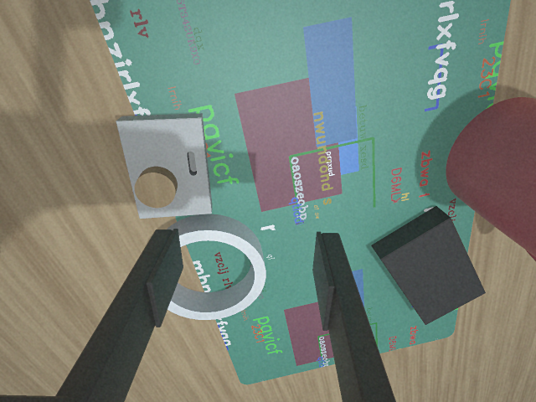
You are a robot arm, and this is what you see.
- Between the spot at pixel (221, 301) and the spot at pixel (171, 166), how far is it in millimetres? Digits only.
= 134
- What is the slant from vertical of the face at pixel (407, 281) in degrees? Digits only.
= 90
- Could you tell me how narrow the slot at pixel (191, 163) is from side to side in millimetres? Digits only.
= 5
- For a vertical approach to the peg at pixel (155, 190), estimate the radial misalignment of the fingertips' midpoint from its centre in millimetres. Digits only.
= 58
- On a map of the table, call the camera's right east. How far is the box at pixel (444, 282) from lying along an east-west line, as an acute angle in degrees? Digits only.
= 55
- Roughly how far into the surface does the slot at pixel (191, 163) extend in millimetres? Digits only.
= 7
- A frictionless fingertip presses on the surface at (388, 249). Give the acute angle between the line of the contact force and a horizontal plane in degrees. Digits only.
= 1
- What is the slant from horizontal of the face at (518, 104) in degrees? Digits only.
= 87
